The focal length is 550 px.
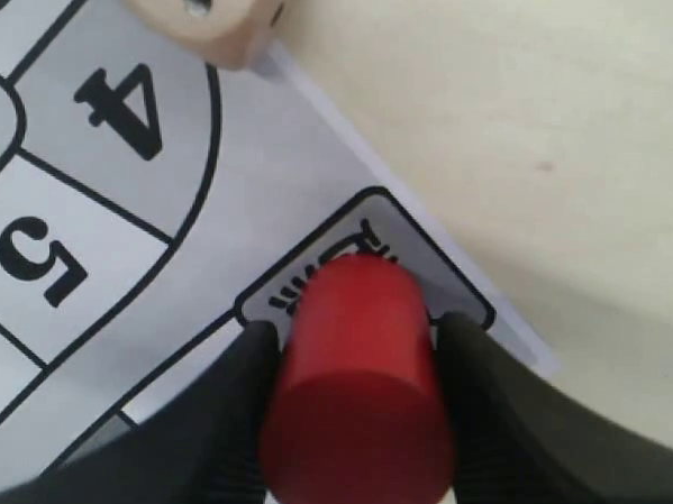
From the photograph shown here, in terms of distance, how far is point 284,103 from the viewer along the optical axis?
130 mm

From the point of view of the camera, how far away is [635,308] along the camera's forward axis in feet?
0.462

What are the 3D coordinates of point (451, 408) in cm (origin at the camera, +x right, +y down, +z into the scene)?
(2.1, 2.9, 10.5)

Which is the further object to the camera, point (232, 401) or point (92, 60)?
point (92, 60)

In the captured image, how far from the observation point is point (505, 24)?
4.79 inches

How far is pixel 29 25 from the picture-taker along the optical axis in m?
0.128

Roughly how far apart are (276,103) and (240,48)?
2.8 cm

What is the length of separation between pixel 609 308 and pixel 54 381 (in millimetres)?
151

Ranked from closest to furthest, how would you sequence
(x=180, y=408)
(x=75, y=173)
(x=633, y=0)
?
(x=180, y=408)
(x=633, y=0)
(x=75, y=173)

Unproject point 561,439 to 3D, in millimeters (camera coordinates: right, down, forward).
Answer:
(27, 23, 69)

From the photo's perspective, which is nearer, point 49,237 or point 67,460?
point 49,237

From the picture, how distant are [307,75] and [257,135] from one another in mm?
18

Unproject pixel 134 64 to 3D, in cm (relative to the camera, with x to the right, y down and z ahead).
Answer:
(-4.7, -4.4, 12.9)

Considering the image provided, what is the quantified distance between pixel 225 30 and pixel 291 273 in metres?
0.065

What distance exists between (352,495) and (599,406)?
0.085 m

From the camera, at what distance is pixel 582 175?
0.430ft

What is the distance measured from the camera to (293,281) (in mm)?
145

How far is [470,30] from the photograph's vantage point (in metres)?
0.122

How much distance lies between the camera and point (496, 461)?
0.080 metres

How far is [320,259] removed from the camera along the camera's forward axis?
14.2 cm

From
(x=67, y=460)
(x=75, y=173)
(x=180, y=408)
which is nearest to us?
(x=180, y=408)

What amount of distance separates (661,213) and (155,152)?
0.402ft

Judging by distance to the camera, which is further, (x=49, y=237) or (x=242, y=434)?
(x=49, y=237)
